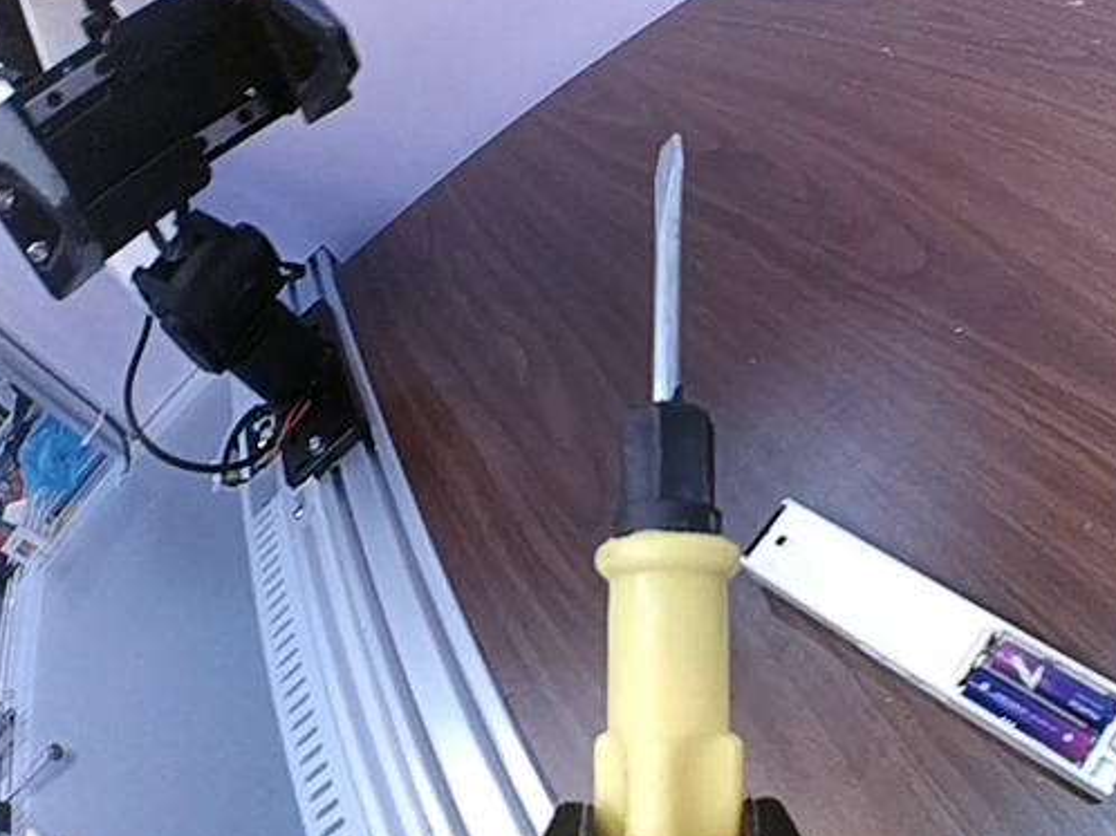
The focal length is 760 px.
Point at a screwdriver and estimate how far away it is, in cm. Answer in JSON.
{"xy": [668, 749], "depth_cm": 8.4}
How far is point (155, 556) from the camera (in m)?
0.505
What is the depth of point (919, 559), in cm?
26.0
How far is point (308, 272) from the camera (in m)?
0.635
